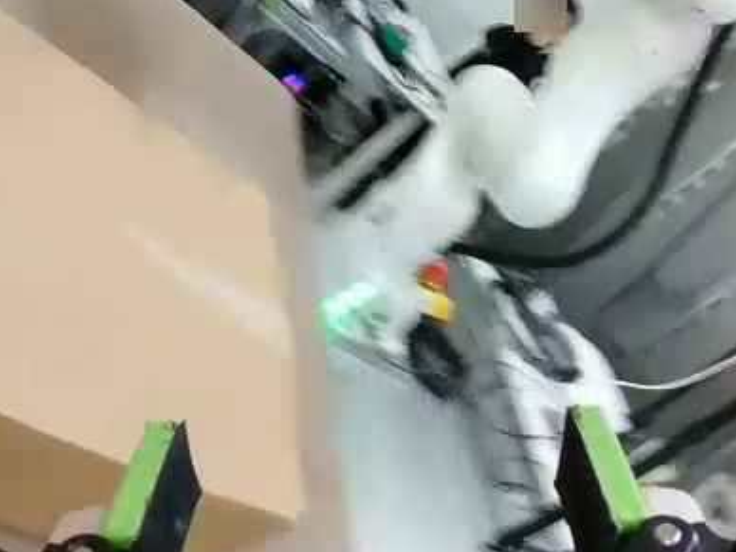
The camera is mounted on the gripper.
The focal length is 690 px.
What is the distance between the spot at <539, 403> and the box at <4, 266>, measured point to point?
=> The direct distance between the spot at <539, 403> and the box at <4, 266> works out to 94.9 centimeters.
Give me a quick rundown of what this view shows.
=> A blurry, tilted view of a cluttered robot workspace, with two green-and-black gripper fingers at the bottom edge. A large tan box-like surface fills the left side, and a white robot arm reaches in from the upper right. Near the middle there's a red and yellow button and some glowing green lights, with cables around on the right.
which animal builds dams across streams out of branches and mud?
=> Beavers build dams like that.
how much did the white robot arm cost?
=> Can't tell the arm's price from a photo.
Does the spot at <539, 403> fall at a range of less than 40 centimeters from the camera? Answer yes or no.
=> no
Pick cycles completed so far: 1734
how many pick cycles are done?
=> 1734 pick cycles
